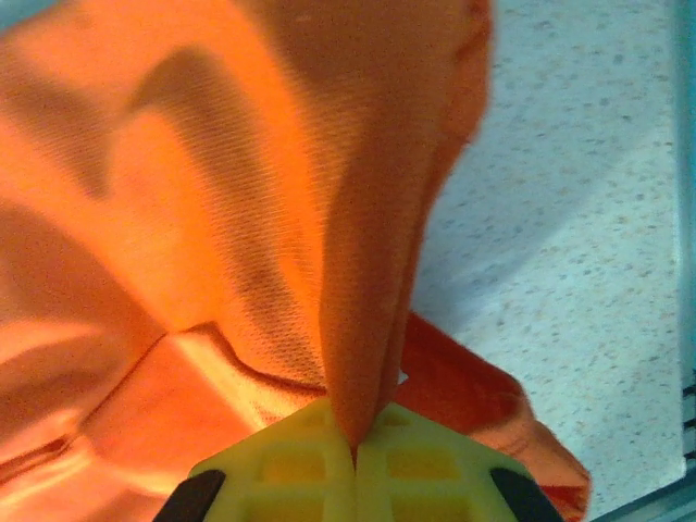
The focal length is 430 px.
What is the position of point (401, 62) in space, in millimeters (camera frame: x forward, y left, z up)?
(144, -18, 69)

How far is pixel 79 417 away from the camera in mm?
172

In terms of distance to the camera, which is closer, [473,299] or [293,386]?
[293,386]

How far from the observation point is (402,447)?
7.1 centimetres

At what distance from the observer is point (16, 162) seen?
0.485 ft

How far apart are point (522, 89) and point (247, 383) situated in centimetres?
16.9

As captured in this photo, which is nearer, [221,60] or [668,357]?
[221,60]

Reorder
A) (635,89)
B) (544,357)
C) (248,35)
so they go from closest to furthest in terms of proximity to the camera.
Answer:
1. (248,35)
2. (635,89)
3. (544,357)

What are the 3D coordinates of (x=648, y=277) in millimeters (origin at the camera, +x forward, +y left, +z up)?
(228, -162, -7)

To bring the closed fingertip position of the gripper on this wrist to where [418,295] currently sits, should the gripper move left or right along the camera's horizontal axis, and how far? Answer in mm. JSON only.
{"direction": "right", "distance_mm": 31}

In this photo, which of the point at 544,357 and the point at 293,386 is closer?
the point at 293,386

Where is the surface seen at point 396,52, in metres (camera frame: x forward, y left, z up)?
(0.144, -0.016, 0.072)

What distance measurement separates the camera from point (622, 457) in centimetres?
26.5

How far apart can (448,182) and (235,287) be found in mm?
102

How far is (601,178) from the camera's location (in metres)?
0.205

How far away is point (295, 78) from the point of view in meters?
0.139

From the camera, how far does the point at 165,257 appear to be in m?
0.162

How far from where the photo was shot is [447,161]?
0.600ft

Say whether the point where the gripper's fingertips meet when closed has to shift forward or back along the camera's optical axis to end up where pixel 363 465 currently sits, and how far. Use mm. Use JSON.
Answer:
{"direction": "back", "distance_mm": 27}

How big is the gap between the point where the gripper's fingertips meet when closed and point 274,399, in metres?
0.076

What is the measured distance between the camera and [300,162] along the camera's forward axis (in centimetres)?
14.2

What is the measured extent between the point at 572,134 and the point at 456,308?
97 millimetres

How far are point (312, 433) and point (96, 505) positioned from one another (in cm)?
17.5

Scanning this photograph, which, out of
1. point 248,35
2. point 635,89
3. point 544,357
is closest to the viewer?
point 248,35

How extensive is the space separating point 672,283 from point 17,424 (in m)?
0.320

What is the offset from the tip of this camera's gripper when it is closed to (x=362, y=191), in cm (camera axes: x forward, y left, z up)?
(4.1, -0.3, 5.8)

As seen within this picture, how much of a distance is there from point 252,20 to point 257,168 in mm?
49
